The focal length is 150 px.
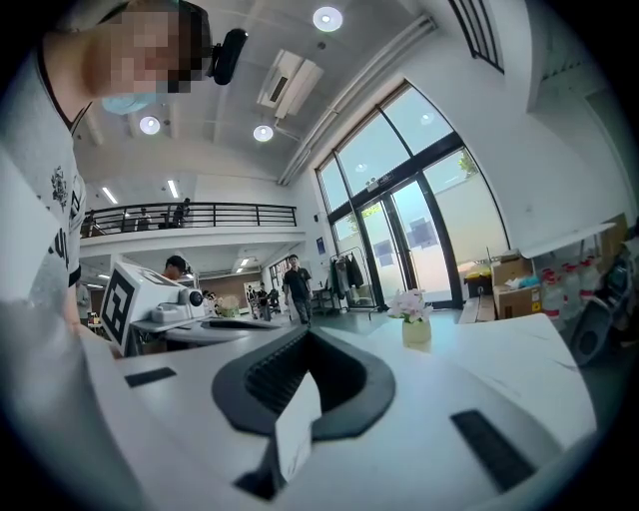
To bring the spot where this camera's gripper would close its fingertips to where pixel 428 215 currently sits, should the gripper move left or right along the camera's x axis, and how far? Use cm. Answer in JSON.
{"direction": "right", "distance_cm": 203.0}

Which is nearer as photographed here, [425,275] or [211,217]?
[425,275]

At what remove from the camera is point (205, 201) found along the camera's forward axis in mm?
3616

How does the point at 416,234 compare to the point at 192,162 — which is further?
the point at 192,162

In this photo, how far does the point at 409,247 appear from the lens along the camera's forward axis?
2543mm

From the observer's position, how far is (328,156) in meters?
3.940

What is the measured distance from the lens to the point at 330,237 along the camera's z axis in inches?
161.69

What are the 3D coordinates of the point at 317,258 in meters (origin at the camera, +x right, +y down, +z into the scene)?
(0.154, 0.114, 4.407)

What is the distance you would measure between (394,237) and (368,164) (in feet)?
5.779

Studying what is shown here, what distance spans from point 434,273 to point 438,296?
422mm

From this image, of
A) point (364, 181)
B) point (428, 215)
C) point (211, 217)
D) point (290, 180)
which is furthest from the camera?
point (290, 180)

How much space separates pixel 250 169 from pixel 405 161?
178.02 inches

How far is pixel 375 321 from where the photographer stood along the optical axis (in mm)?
2575

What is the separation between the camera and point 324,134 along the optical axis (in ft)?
11.369

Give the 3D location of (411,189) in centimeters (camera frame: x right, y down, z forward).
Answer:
(184.8, -122.1, 235.7)

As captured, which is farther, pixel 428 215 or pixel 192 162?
pixel 192 162

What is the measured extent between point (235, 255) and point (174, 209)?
2.637 m

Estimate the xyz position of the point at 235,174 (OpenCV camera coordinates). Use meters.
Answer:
(-2.453, -2.603, 4.204)

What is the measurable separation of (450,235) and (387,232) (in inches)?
47.08

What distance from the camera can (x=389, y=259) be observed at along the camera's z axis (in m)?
2.913

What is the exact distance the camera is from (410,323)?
45.1 centimetres

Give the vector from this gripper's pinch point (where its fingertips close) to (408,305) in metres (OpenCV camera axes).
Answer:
(0.324, 0.113, 0.322)

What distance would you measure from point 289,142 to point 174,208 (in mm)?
3964

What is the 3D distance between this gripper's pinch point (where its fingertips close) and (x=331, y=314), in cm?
404.0

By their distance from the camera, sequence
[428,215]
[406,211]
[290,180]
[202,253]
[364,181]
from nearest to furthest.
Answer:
[428,215] → [406,211] → [364,181] → [202,253] → [290,180]

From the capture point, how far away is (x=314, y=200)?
4283 millimetres

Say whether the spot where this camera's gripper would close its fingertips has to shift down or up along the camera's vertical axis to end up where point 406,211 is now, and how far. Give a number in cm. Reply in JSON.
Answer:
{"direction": "up", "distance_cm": 88.6}
